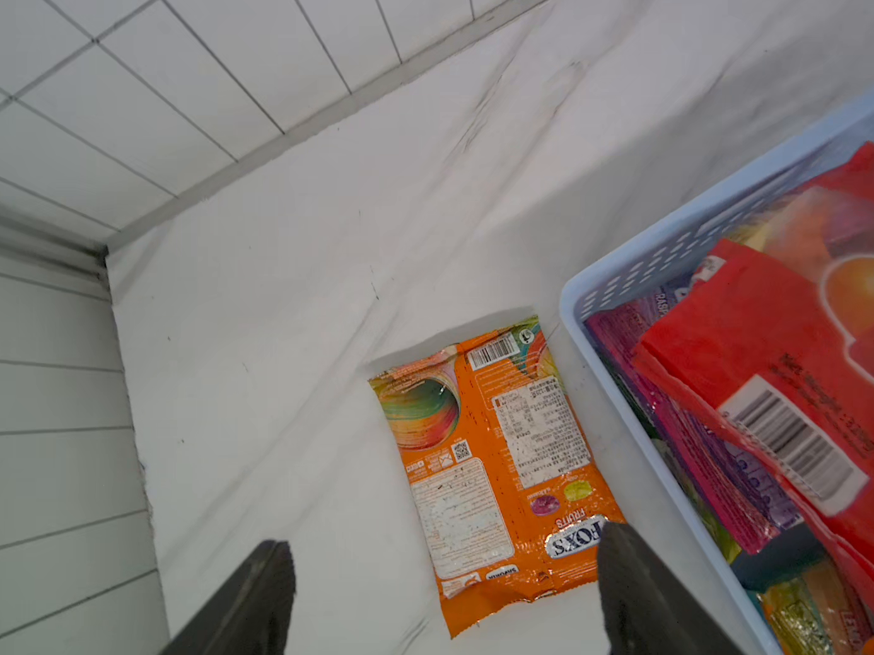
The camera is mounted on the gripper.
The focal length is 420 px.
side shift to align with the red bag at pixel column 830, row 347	Right: 16.8 centimetres.
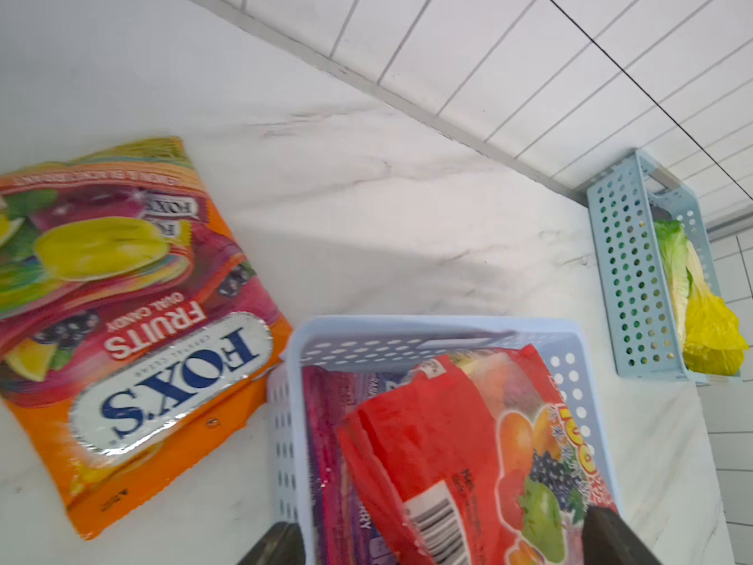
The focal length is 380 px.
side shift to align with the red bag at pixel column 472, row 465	Right: 2.5 centimetres.
